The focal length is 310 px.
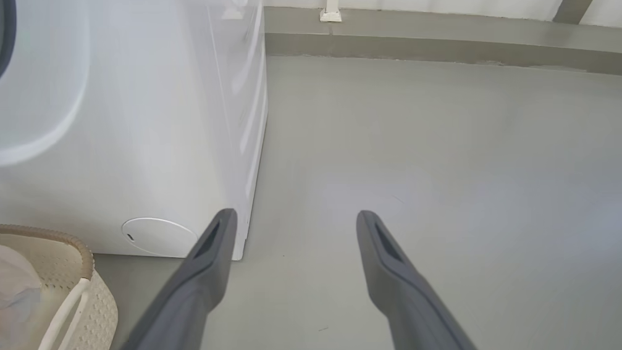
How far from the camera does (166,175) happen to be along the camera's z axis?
31.1 cm

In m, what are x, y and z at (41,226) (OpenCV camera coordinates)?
(-0.373, 0.073, 0.385)

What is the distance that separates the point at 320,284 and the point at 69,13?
0.425 m

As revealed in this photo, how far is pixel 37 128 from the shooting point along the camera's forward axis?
0.282 metres

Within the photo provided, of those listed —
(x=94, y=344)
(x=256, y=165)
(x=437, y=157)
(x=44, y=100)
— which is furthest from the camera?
(x=437, y=157)

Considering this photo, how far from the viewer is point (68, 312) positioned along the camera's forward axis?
0.901 feet

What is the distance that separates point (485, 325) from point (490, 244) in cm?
14.0

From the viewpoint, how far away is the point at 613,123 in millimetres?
765

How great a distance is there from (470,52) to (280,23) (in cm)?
57.9

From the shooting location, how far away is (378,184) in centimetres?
60.0

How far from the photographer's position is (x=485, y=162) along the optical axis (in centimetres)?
65.2

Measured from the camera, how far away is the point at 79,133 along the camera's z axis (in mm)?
268

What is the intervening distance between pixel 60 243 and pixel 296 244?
32.1cm

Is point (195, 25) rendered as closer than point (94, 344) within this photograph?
Yes

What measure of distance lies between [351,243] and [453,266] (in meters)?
0.156

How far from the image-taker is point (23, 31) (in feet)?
0.707

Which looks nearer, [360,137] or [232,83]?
[232,83]

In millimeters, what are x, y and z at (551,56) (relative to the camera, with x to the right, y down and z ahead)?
(720, -356, 936)

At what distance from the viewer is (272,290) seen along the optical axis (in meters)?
0.444

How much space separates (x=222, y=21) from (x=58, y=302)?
459 mm

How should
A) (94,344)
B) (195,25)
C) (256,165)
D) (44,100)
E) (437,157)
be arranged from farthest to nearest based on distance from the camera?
(437,157), (256,165), (94,344), (44,100), (195,25)

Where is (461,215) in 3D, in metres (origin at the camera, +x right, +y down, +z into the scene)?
(0.262, 0.072, 0.556)

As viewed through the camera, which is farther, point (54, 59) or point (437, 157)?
point (437, 157)
